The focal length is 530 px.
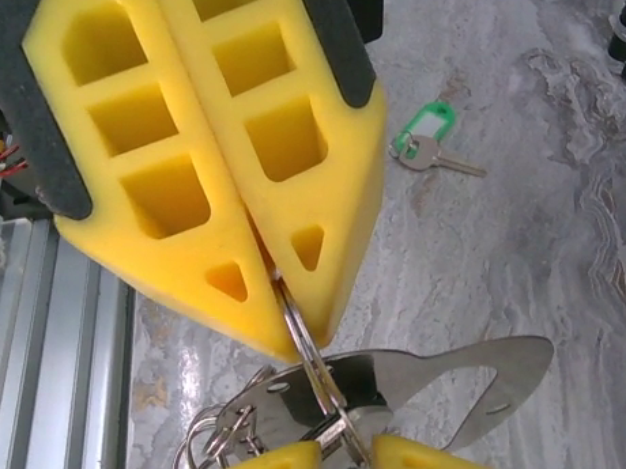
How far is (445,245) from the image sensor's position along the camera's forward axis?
293 mm

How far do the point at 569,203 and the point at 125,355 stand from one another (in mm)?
260

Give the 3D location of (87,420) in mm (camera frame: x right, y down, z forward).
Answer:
(-114, 95, 269)

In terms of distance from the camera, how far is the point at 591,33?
0.37m

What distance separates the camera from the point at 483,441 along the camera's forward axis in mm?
233

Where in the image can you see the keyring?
(304, 344)

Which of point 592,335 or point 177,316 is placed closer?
point 592,335

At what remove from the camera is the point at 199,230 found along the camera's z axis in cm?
7.6

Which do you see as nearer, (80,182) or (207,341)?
(80,182)

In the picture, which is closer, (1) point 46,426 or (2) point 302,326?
(2) point 302,326

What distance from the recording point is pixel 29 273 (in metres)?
0.32

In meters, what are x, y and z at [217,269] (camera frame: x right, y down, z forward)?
(-0.013, 0.005, 0.076)

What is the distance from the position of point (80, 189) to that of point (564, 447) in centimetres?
23.3

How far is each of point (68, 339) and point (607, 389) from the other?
279 mm

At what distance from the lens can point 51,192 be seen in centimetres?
7.6

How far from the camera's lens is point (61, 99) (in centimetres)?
7.7

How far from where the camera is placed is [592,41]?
363mm

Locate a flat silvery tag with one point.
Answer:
[449, 374]
